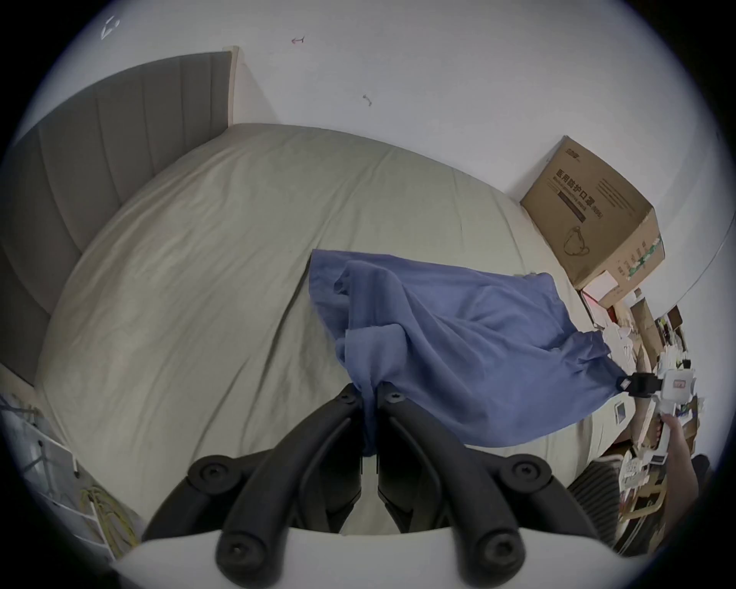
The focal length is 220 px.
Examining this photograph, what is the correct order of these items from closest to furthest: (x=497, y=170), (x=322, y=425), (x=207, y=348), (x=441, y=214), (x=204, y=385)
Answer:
(x=322, y=425), (x=204, y=385), (x=207, y=348), (x=441, y=214), (x=497, y=170)

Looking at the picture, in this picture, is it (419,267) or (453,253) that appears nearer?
(419,267)

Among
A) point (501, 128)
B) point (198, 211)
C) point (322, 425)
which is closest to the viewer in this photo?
point (322, 425)

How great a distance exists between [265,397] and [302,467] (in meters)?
0.184

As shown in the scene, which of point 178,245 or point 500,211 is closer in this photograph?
point 178,245

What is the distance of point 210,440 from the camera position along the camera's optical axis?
0.152 m

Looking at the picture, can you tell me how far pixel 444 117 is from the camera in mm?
673

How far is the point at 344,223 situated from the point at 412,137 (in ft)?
2.306

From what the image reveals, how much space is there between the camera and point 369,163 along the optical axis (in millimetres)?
587

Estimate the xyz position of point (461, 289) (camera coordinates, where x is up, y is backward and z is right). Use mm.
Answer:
(10, -313, 142)

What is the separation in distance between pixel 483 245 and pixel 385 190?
0.280 meters

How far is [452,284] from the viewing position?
12.27 inches

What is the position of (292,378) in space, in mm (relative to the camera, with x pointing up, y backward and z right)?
(-91, -218, -83)

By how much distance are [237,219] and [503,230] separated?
720mm

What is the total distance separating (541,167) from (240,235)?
1.324 meters

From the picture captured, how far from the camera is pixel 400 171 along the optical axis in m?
0.609

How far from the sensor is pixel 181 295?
22.6cm

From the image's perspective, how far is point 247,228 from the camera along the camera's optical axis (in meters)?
0.320

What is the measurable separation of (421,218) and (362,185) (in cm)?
16.6

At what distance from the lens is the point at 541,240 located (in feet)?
2.350

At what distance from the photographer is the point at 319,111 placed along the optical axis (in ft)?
2.207

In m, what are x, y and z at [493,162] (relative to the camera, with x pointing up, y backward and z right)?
(0.639, -0.805, 0.601)
